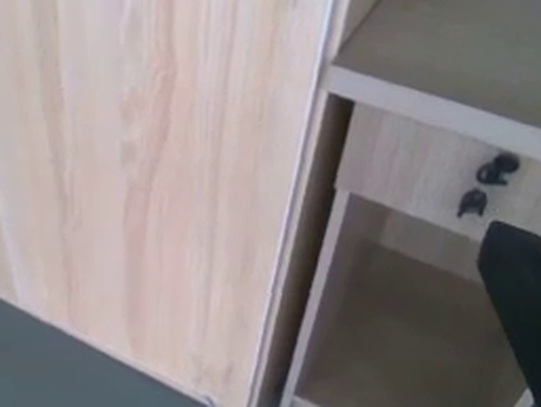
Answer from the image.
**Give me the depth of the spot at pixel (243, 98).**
roughly 71.5 cm

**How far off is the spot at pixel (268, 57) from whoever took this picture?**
roughly 68.2 cm

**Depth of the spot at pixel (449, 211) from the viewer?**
roughly 72.0 cm

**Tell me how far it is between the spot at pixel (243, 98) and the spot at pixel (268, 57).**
roughly 5.2 cm

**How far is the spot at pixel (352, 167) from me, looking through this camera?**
roughly 73.6 cm

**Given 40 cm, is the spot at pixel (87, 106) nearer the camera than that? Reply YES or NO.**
NO

